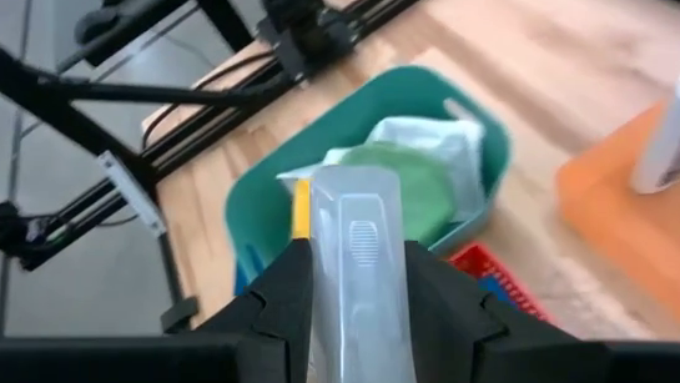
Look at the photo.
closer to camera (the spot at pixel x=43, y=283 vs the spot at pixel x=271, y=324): the spot at pixel x=271, y=324
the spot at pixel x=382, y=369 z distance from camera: 8.3 cm
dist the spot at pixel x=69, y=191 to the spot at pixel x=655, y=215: 266.6 cm
